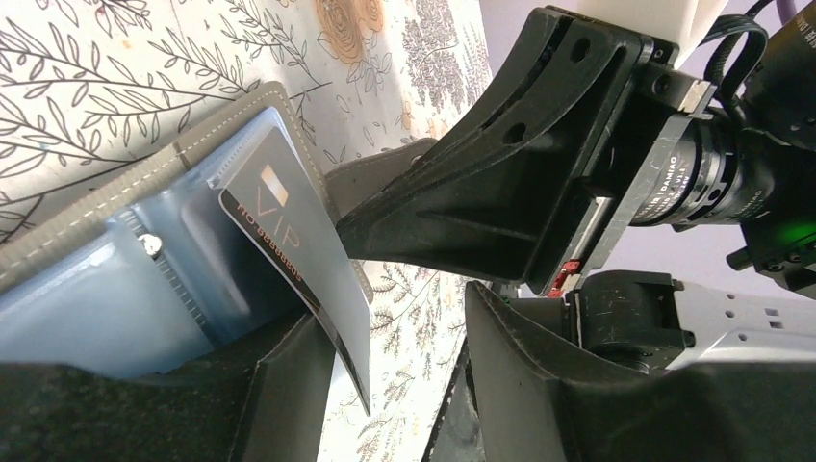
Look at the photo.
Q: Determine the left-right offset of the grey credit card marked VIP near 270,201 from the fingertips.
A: 35mm to the left
